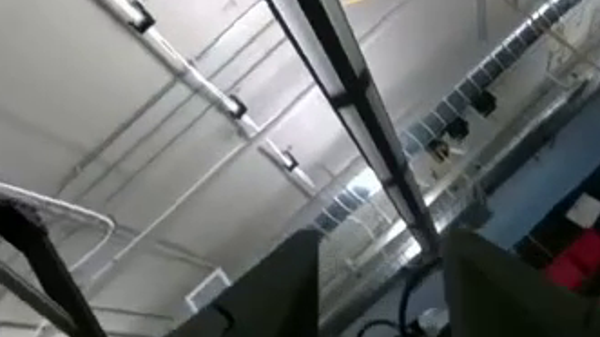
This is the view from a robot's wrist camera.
1. Camera-to-pixel 98,158 range?
~2.95m
2. need distance pixel 370,11 to pixel 107,279
~2.26m
3. Looking at this photo, what's the depth of pixel 145,42?
~2.61m
